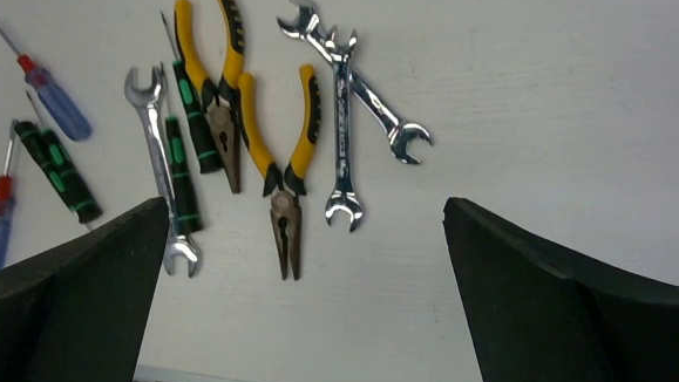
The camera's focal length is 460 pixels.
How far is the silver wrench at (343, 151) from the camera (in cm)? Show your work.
Physical size ≈ 12.1 cm
Endpoints: (343, 46), (344, 210)
Apparent size = √((344 − 343)² + (210 − 46)²) = 164 px
Distance from the camera = focal length × physical size ÷ apparent size = 460 × 12.1 ÷ 164 = 33.9 cm
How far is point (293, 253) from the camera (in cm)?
35.0
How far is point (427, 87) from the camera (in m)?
0.326
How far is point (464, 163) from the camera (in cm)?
31.7
